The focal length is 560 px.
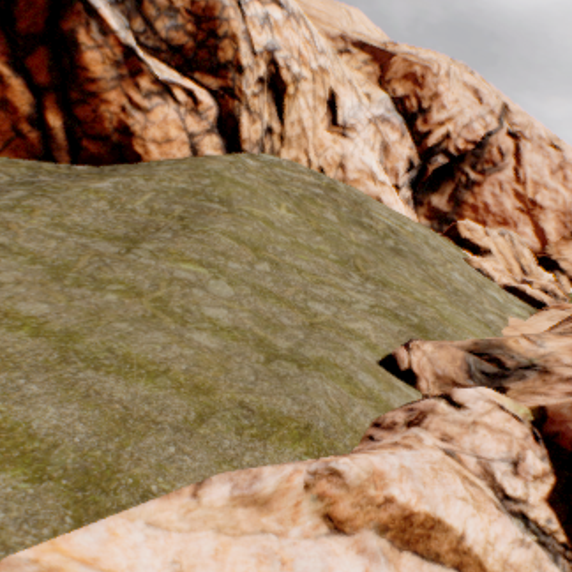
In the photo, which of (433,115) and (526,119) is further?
(526,119)

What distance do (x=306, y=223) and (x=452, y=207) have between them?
32952mm

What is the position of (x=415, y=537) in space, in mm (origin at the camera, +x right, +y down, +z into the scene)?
(1782, 3442, 7329)

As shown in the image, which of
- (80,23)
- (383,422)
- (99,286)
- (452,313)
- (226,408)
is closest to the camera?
(226,408)

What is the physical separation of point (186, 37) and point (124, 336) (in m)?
24.5

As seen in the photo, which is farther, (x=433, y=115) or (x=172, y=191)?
(x=433, y=115)

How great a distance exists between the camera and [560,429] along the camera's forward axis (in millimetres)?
10128

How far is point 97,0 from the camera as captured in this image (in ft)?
94.7

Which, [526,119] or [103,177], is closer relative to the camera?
[103,177]

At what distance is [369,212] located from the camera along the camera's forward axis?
30.0 metres

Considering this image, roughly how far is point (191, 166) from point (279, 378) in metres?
17.9

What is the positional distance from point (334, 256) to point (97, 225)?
8728 millimetres

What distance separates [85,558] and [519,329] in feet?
73.7

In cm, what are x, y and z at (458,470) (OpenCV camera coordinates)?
(282, 302, 884)

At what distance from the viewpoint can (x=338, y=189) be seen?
31612 mm

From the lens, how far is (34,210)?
19.5 meters

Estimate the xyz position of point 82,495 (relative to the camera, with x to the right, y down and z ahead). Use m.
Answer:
(-2.74, 2.84, 7.51)

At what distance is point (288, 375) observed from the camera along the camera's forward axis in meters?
12.0

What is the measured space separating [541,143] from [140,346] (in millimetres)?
55244

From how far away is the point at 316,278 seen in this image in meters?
19.3

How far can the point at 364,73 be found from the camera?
51396mm

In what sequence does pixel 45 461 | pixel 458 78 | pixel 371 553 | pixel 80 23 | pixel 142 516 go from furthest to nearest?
pixel 458 78, pixel 80 23, pixel 45 461, pixel 371 553, pixel 142 516

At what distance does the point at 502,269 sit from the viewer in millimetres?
38882
